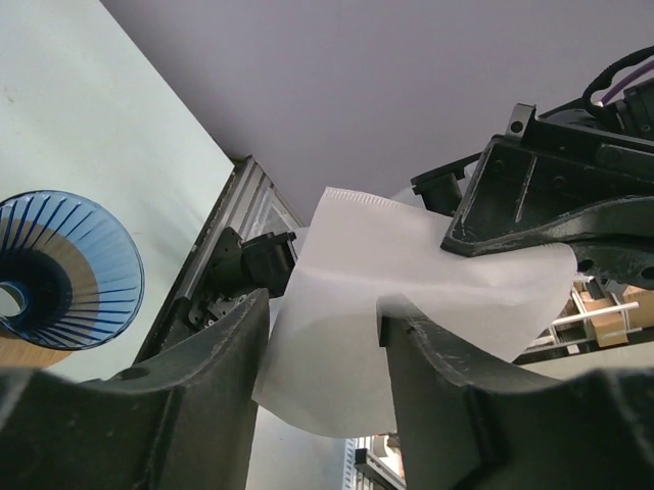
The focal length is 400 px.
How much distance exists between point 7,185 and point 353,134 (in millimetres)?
547

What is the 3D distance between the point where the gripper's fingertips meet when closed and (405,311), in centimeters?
3.8

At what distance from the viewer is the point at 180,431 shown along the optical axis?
0.061 meters

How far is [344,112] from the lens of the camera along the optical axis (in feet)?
2.435

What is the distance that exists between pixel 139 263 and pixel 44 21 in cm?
43.4

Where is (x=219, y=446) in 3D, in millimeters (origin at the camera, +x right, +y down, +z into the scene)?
(-23, 41, 81)

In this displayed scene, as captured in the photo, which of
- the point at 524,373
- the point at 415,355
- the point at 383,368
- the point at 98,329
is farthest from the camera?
the point at 98,329

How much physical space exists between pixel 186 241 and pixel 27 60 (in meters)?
0.283

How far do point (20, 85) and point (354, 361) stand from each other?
520 mm

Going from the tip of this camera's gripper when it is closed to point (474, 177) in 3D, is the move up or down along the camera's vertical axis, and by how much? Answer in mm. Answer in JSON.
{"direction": "up", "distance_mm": 53}

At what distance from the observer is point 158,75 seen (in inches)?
25.95

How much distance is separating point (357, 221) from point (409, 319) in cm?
6.7

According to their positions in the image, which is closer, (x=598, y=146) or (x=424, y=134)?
(x=598, y=146)

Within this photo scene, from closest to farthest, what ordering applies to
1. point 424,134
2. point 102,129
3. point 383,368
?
point 383,368 < point 102,129 < point 424,134

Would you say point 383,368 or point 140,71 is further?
point 140,71

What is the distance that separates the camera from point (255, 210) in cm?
78.2

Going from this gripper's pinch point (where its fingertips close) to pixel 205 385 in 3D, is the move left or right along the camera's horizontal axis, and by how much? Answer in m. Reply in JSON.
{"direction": "left", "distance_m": 0.021}

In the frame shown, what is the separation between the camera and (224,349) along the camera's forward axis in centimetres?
8.9

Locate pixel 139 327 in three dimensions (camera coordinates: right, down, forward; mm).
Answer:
(-231, 96, 480)

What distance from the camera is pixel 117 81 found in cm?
57.0

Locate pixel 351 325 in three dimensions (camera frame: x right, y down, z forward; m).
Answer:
(0.007, 0.026, 0.133)

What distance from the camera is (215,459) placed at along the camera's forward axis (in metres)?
0.079

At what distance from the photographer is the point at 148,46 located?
68.8cm

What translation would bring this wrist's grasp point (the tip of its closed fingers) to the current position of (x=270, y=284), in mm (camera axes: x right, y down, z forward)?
(-80, 32, 395)

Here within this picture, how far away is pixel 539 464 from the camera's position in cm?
4.6

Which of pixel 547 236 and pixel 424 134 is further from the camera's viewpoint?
pixel 424 134

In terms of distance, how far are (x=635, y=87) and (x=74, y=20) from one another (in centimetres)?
64.6
